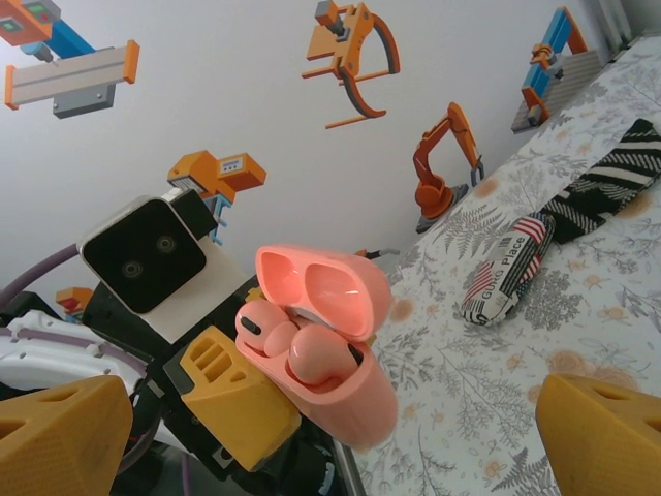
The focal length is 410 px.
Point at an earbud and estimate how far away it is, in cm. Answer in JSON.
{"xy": [322, 355], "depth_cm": 10.1}
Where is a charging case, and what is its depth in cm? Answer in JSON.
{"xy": [341, 288], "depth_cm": 10.8}
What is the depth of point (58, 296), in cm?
65.5
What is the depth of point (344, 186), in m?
0.695
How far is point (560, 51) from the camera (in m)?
0.690
